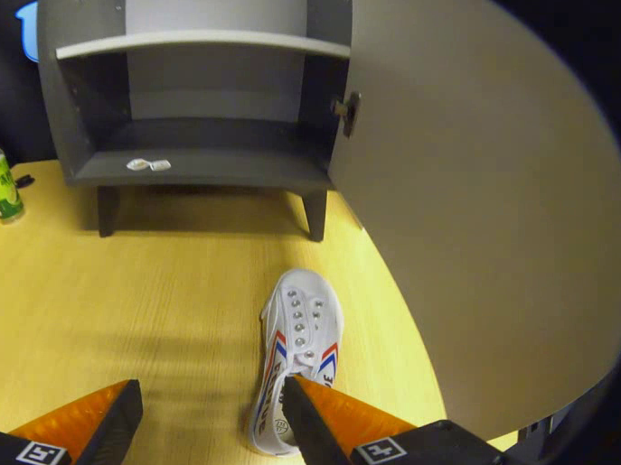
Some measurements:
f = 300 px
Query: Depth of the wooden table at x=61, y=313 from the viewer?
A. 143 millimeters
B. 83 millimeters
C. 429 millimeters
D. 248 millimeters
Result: D
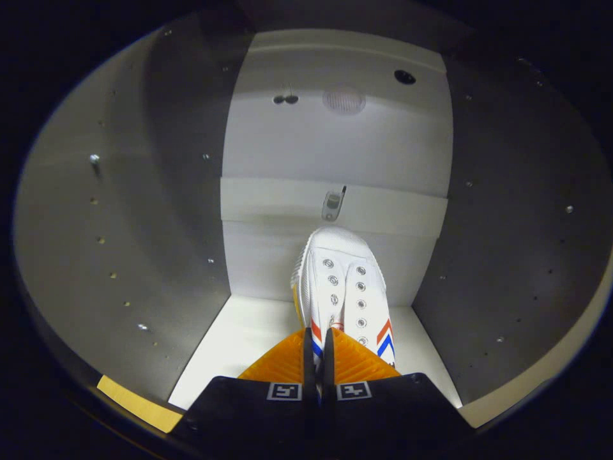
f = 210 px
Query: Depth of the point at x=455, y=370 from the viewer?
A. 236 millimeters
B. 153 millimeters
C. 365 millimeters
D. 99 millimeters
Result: B
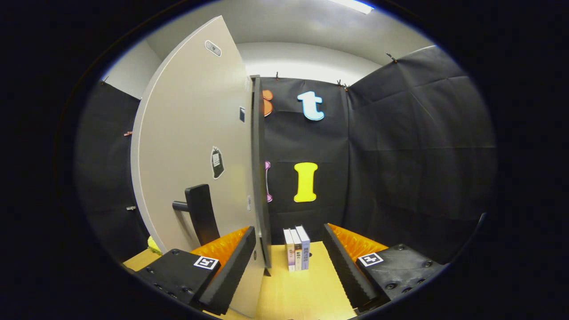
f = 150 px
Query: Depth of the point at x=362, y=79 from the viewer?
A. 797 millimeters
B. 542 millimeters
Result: A
